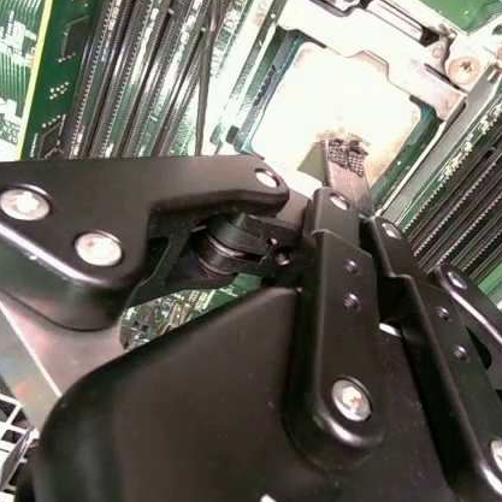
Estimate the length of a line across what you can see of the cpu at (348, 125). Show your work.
True size ≈ 4.3 cm
Edges: (275, 91), (400, 150)
Size in the image = √((400 − 275)² + (150 − 91)²) = 138 px
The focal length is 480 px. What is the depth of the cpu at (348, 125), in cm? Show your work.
Depth = focal length × true size / size in the image = 480 × 4.3 / 138 = 15.0 cm
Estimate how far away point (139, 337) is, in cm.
21.3
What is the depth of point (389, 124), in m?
0.146
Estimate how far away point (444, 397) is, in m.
0.081
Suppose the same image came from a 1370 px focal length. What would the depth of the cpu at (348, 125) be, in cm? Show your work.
Depth = focal length × true size / size in the image = 1370 × 4.3 / 138 = 42.7 cm
